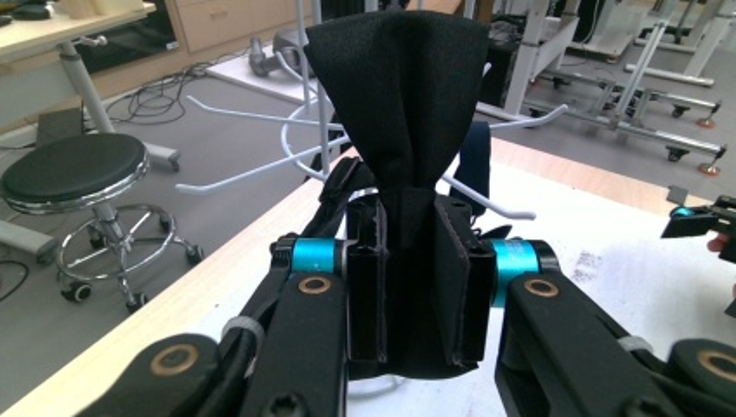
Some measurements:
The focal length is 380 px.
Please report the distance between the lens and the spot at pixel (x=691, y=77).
99.4 in.
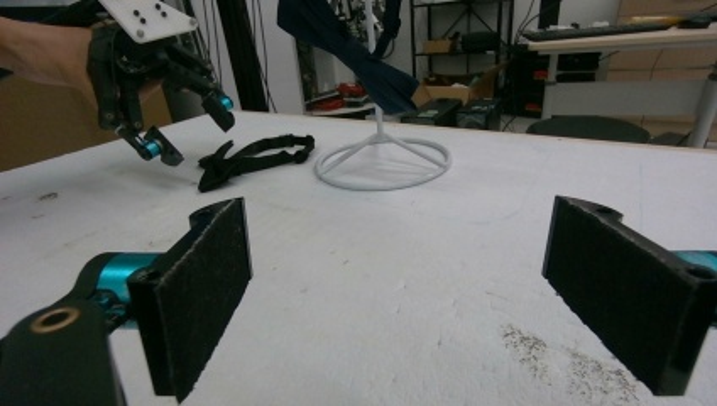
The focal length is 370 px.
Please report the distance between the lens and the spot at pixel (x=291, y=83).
107.9 in.
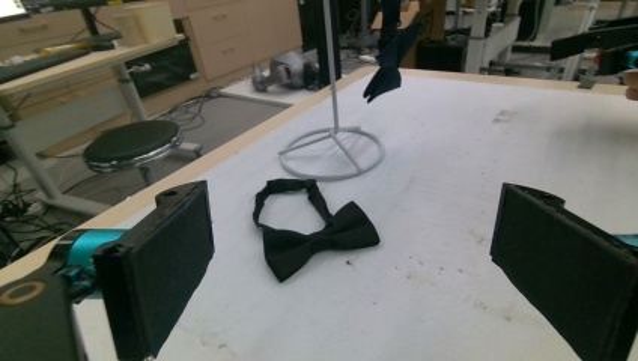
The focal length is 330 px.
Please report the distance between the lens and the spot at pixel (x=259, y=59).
120.6 in.
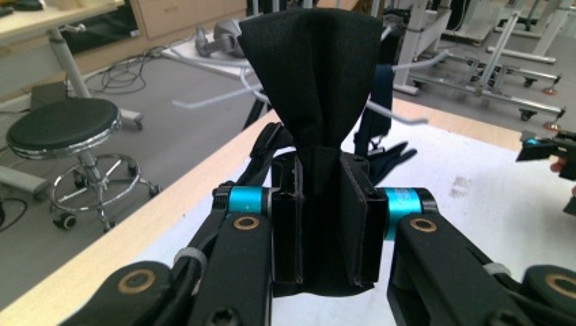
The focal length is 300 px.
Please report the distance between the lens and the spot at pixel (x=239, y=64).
86.9 in.
